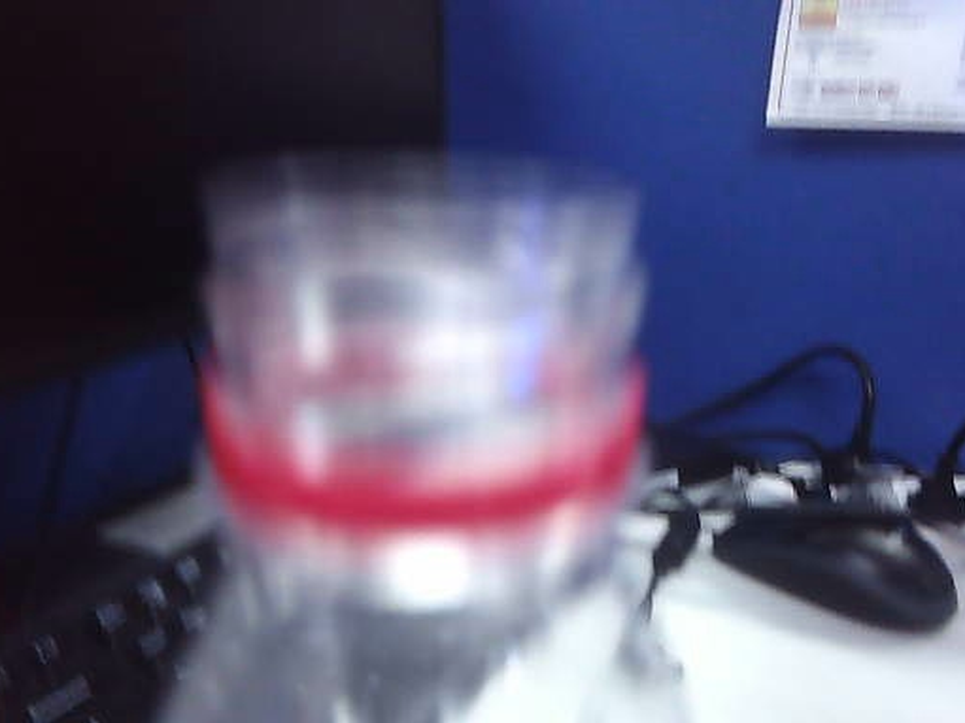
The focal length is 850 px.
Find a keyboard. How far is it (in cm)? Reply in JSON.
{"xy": [42, 722], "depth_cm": 28.4}
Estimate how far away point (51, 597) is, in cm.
37.6
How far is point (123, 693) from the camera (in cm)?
29.8
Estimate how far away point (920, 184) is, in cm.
52.1
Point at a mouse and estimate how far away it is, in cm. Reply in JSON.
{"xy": [863, 565], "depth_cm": 37.2}
